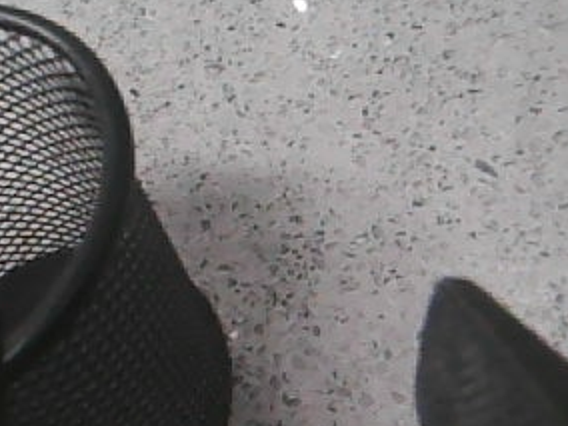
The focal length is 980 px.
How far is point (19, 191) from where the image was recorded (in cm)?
24.0

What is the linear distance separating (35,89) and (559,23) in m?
0.157

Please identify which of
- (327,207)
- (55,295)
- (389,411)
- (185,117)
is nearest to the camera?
(55,295)

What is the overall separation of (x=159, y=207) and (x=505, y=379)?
19.1 cm

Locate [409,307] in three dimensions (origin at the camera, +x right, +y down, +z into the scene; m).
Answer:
(0.030, 0.022, 0.246)

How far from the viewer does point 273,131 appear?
281 mm

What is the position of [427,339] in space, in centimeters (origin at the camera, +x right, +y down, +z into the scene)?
(1.6, 1.4, 11.5)

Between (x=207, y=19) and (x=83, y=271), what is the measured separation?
6.74 inches

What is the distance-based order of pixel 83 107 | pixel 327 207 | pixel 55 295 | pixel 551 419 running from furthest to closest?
pixel 327 207
pixel 83 107
pixel 55 295
pixel 551 419

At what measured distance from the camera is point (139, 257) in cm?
17.8

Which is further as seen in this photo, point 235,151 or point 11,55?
point 235,151

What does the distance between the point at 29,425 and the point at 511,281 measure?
127 millimetres

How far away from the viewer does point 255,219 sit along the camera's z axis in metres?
0.266

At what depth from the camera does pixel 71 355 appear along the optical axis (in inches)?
6.35

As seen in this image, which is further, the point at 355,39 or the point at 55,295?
the point at 355,39

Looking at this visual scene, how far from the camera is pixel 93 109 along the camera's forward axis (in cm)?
17.2

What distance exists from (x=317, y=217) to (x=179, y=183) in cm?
4.2

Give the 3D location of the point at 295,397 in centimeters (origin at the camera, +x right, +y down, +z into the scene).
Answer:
(0.2, 4.3, 23.9)

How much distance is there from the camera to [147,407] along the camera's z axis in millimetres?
194

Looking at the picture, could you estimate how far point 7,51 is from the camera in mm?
195

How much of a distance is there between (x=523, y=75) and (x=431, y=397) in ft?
0.583

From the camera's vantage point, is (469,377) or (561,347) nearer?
(469,377)

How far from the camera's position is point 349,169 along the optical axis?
0.883 ft
